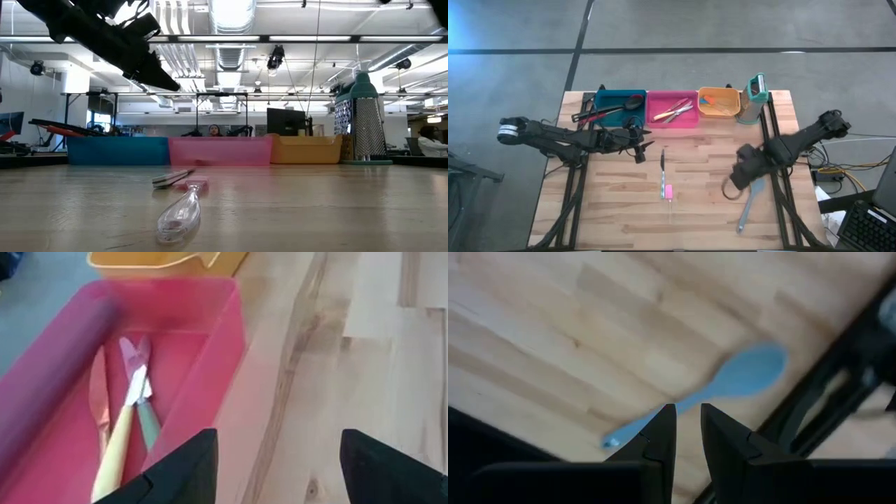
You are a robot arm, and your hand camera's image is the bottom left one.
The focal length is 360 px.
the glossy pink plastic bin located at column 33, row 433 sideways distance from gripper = 21.7 centimeters to the left
